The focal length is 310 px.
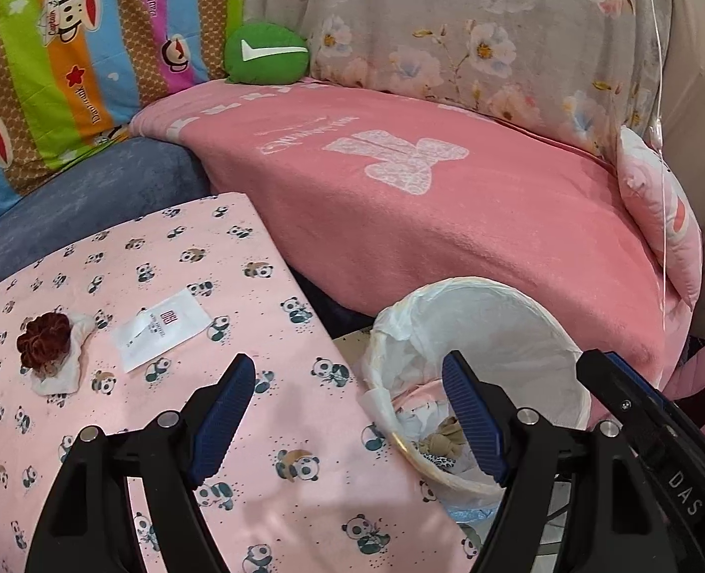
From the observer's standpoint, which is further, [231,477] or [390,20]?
[390,20]

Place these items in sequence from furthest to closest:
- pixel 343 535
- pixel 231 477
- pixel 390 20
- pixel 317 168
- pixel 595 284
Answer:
pixel 390 20 > pixel 317 168 > pixel 595 284 > pixel 231 477 > pixel 343 535

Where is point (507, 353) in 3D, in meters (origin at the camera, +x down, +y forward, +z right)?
(0.094, 0.377, 0.212)

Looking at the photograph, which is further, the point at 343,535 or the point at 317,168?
the point at 317,168

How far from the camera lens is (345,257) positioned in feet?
1.653

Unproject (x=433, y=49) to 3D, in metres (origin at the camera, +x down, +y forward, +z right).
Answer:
(-0.739, 0.729, 0.258)

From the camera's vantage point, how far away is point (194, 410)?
0.258ft

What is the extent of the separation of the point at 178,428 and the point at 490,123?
967 mm

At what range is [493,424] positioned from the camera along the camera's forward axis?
74 mm

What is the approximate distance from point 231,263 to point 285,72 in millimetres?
1005

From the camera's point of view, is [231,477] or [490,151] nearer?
[231,477]

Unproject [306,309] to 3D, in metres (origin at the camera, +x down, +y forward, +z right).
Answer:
(0.024, 0.321, -0.048)

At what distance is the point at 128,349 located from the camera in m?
0.245

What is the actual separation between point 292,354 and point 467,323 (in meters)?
0.233

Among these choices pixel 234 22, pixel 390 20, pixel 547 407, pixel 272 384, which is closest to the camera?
pixel 272 384

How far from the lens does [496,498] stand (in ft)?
0.613

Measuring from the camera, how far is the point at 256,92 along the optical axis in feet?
2.715

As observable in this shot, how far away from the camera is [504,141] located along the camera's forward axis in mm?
651

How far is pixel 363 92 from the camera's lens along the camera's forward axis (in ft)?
2.950

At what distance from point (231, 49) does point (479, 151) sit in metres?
1.018

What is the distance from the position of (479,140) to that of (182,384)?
74.3cm

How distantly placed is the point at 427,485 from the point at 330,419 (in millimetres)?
99

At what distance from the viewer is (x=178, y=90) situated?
2.682 feet
